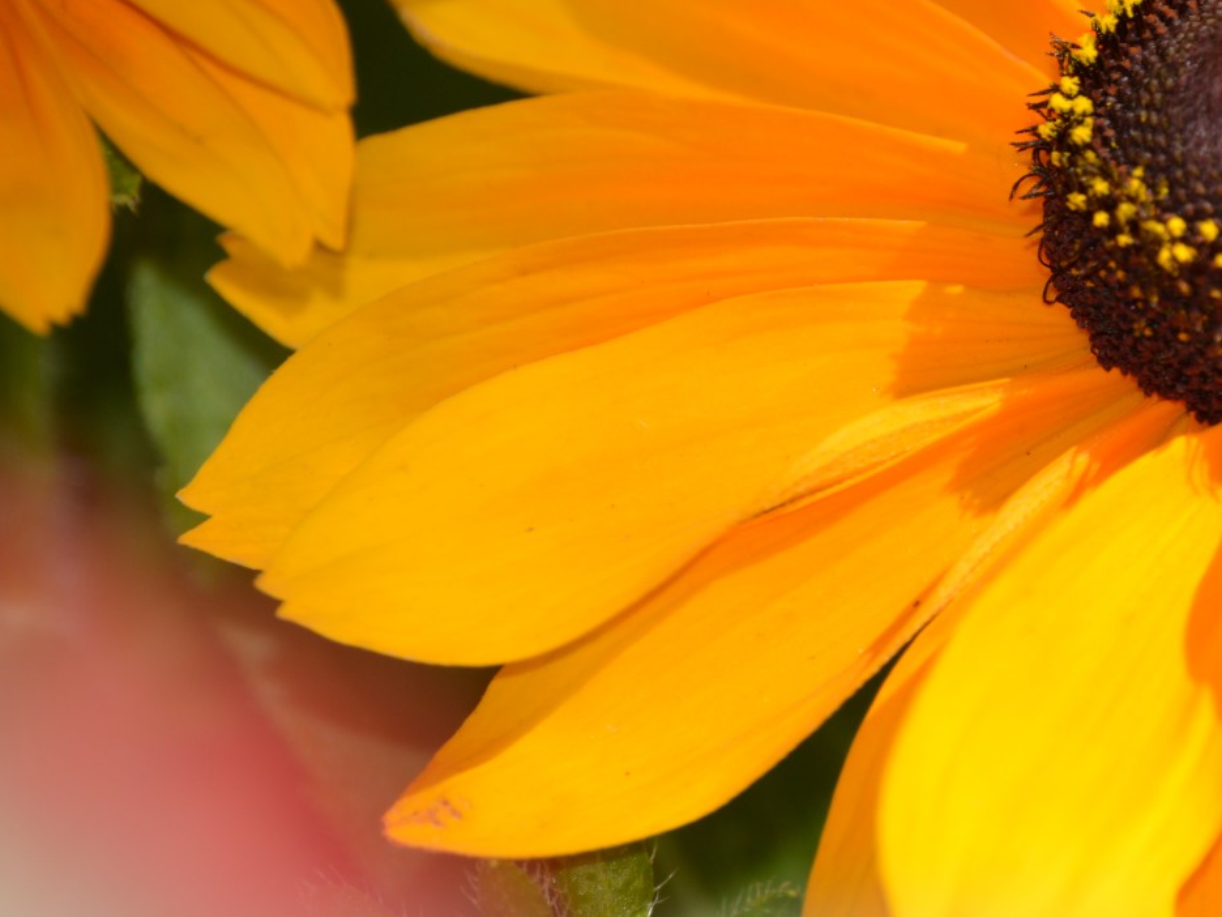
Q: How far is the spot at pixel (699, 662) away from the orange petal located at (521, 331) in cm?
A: A string stretched from the spot at pixel (699, 662) to the orange petal located at (521, 331) would measure 1.4 cm.
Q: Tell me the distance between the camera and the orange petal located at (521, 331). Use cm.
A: In camera coordinates, the orange petal located at (521, 331) has a depth of 13.9 cm.
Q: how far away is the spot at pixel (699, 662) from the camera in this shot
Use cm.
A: The z-distance from the camera to the spot at pixel (699, 662) is 13.4 cm.
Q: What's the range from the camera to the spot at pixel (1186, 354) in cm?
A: The spot at pixel (1186, 354) has a depth from the camera of 13.4 cm.
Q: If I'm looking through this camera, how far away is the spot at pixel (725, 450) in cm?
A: Seen from the camera, the spot at pixel (725, 450) lies at a depth of 13.6 cm.
